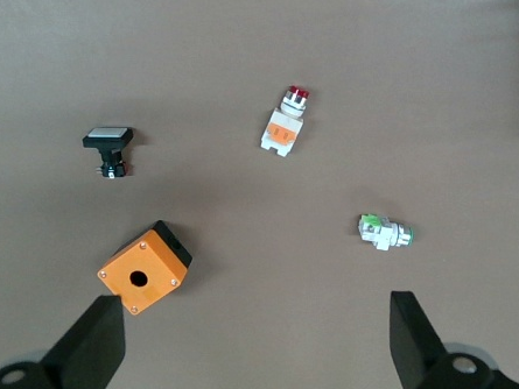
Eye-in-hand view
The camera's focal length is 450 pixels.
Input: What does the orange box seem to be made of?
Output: Probably plastic, with metal screws.
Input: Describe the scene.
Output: Four small parts are spread out on a plain grey-brown surface: an orange and black box with a round hole, a black piece with a pale rectangular top, a white and orange piece with a red end, and a white piece with green parts. Two dark gripper fingers reach in from the bottom corners.
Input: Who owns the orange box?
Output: Can't tell from the photo.
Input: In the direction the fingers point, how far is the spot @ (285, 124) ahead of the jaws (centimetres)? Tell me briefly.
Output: Estimated 37.2 cm.
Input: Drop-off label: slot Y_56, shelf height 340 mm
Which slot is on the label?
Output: Y_56
